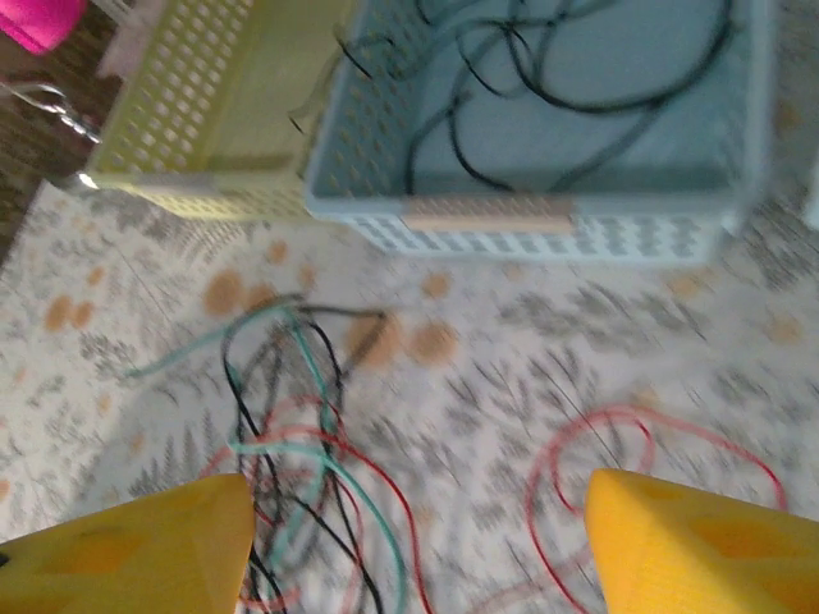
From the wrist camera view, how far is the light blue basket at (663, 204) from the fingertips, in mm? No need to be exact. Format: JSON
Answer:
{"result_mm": 152}
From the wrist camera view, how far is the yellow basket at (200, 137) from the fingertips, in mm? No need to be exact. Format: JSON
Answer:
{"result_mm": 444}
